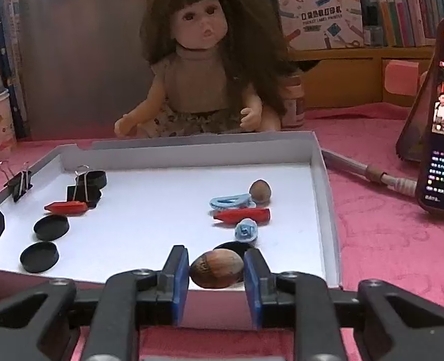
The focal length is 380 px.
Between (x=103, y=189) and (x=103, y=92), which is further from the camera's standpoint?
(x=103, y=92)

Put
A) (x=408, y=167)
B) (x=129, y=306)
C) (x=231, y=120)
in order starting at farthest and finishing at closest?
(x=231, y=120) > (x=408, y=167) > (x=129, y=306)

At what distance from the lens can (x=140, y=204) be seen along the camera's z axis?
14.07 inches

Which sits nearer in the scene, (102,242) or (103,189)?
(102,242)

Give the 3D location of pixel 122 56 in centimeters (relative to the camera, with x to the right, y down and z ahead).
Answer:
(-14.8, -18.3, 53.3)

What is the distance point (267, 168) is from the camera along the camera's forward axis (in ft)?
1.285

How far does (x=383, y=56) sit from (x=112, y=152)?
1.267ft

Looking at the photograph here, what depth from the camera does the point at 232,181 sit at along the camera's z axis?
14.81 inches

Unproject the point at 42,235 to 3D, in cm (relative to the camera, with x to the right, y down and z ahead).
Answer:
(-15.9, 5.0, 30.9)

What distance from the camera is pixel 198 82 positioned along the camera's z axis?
457mm

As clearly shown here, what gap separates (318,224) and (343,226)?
21 mm

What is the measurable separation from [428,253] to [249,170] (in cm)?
20.2

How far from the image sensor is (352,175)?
0.362m

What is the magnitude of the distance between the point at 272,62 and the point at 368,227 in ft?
0.820

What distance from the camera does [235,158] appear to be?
1.329 feet

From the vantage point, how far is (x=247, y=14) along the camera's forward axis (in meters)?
0.427

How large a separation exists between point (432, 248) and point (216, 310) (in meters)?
0.168

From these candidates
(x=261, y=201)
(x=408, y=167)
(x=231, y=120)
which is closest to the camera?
(x=261, y=201)

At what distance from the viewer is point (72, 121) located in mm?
552

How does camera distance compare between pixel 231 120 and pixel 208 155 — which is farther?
pixel 231 120

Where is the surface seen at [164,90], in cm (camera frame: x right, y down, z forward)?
(-7.5, -11.7, 48.4)

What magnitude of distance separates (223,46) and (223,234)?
0.247 metres

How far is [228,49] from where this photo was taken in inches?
17.41
